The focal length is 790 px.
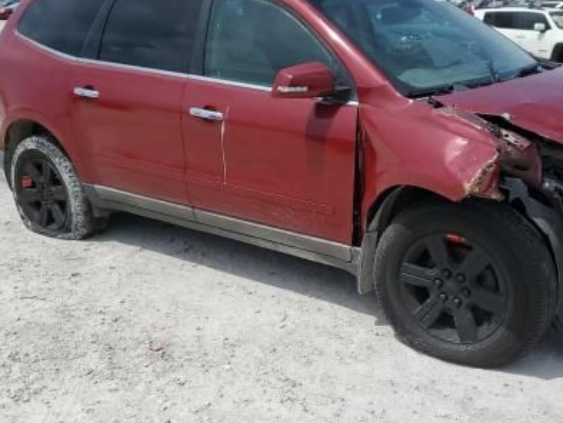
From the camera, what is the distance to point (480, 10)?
64.1 feet

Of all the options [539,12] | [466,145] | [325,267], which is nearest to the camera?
[466,145]

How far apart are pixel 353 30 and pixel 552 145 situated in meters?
1.22

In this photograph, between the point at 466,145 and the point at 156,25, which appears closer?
the point at 466,145

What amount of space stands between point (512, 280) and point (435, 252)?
40 cm

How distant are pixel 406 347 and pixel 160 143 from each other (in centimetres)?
194

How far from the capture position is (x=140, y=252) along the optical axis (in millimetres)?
5572

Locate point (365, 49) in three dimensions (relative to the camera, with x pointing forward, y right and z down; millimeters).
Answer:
(4036, 429, -833)

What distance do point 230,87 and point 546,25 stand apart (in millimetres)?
15515

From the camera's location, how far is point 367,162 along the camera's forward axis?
390 centimetres

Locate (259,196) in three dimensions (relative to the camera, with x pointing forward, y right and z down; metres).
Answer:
(4.42, -0.12, -0.08)

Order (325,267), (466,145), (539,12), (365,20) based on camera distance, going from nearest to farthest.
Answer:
(466,145)
(365,20)
(325,267)
(539,12)

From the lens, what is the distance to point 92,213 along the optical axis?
5699mm

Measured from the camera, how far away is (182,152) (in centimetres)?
475

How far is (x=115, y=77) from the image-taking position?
505 cm

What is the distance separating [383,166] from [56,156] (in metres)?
2.74

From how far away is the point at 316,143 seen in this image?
4063 mm

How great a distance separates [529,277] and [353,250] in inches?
38.9

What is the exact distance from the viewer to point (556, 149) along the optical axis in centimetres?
357

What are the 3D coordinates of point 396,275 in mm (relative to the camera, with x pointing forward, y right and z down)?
(3892, 568, 314)

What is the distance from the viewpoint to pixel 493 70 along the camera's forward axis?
437 cm

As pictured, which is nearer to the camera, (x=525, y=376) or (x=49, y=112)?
(x=525, y=376)
